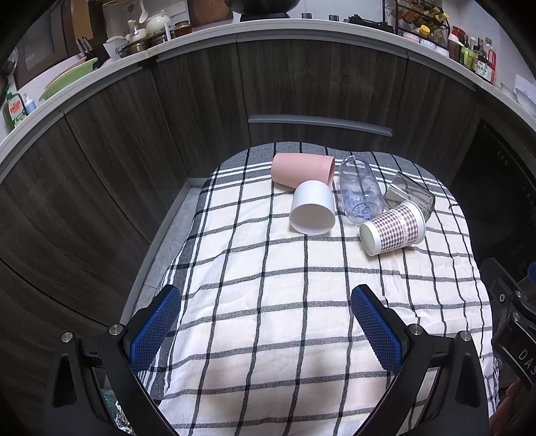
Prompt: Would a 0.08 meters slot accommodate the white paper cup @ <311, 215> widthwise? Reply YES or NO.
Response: YES

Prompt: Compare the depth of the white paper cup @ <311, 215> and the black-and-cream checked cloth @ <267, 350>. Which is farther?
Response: The farther one is the white paper cup.

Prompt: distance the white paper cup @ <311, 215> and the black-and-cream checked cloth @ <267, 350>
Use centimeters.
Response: The distance is about 19.4 centimeters.

